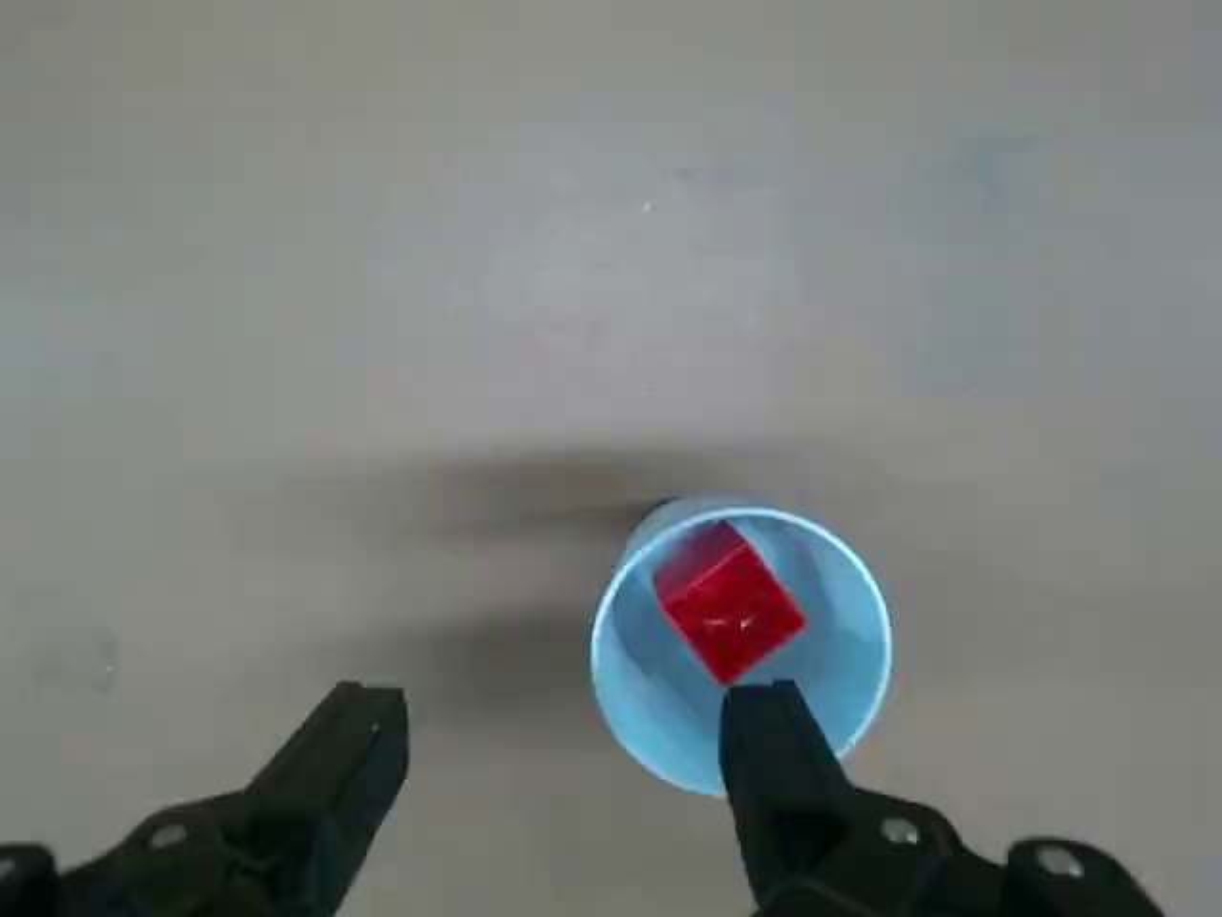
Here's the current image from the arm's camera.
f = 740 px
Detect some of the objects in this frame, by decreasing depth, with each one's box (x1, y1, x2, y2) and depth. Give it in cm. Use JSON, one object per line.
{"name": "light blue cup", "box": [590, 497, 892, 797], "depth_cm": 22.4}
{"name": "red cube", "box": [655, 522, 806, 686], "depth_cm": 21.1}

